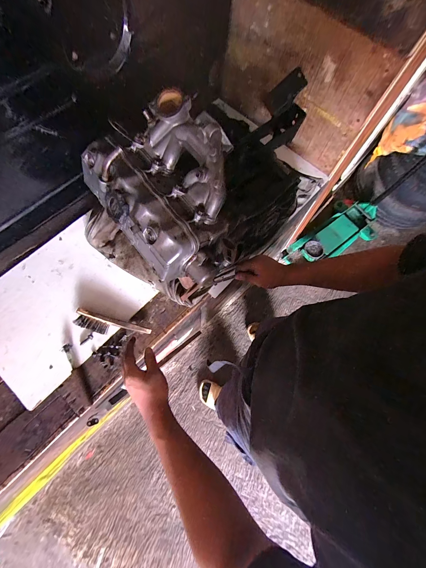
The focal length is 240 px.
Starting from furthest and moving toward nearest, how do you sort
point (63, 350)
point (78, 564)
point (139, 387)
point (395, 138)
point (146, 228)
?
point (395, 138) → point (78, 564) → point (63, 350) → point (146, 228) → point (139, 387)

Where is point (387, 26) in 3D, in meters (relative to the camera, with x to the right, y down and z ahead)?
(0.402, -0.594, 0.552)

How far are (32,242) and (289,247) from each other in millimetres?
1245

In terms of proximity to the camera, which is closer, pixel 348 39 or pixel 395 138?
pixel 348 39

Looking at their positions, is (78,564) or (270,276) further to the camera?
(78,564)

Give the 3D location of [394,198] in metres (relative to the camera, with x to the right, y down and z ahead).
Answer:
(1.039, -0.491, 1.369)

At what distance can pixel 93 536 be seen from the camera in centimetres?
101.4

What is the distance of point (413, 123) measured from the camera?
114.0 centimetres

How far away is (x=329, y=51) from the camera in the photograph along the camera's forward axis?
632 mm

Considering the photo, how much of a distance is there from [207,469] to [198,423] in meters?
0.932

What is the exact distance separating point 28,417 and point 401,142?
73.00 inches

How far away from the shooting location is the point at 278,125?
0.619m

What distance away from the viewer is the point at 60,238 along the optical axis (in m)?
0.741

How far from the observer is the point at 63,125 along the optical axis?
0.592 m

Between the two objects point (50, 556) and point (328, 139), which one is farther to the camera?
point (50, 556)

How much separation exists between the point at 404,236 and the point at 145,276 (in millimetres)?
1689

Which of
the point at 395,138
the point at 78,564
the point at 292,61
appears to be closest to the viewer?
the point at 292,61

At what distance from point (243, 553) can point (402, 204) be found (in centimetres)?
171.9

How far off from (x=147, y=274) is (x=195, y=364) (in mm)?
731

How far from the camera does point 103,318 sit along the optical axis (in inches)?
25.74

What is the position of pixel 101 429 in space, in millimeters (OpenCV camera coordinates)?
(-523, 682, 1124)

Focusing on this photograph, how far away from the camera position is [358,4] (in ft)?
1.776

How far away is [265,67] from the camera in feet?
2.465
